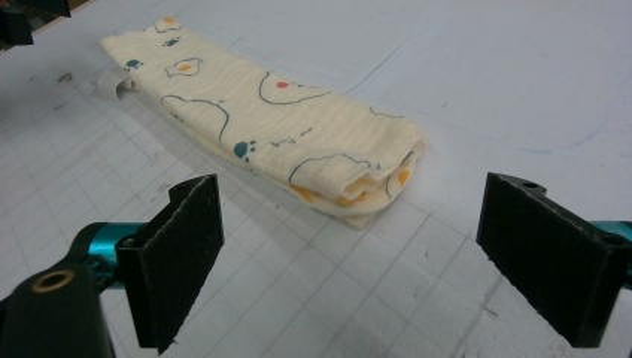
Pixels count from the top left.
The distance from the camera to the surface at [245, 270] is 16.2 centimeters.
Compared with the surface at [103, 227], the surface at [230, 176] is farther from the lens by 12.5 centimeters.
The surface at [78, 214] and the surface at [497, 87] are 28.1 centimeters apart.
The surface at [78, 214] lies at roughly 21.3 centimeters from the camera.
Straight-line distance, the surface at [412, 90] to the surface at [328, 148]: 8.4 centimeters.
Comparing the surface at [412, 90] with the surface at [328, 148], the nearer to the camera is the surface at [328, 148].
